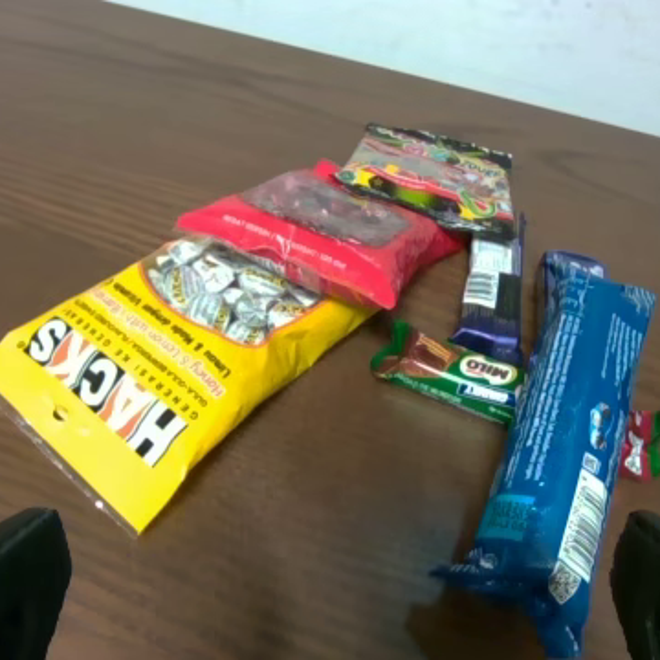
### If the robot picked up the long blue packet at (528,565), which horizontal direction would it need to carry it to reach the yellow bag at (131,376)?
left

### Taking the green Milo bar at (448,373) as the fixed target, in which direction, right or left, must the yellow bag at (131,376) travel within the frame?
right

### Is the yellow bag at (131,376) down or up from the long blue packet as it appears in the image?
up

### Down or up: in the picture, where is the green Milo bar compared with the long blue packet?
up

